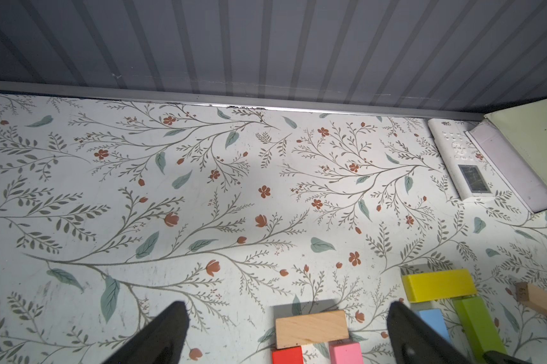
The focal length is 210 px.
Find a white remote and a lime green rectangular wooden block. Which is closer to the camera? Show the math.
White remote: at (457, 150), depth ≈ 36.9 cm
Lime green rectangular wooden block: at (474, 315), depth ≈ 25.3 cm
Depths: 25.3 < 36.9
Answer: lime green rectangular wooden block
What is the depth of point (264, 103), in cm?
37.8
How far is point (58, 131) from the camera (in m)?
0.280
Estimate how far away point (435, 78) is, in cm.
40.7
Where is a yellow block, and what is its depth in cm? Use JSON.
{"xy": [427, 286], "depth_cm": 25.9}
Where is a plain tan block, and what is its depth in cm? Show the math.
Position in the image: (300, 330)
Edges: (276, 334), (346, 323)
Apparent size = √((346 - 276)² + (334 - 323)²) = 71 px
True size ≈ 7.5 cm
Depth = focal length × true size / apparent size = 210 × 7.5 / 71 = 22.2 cm
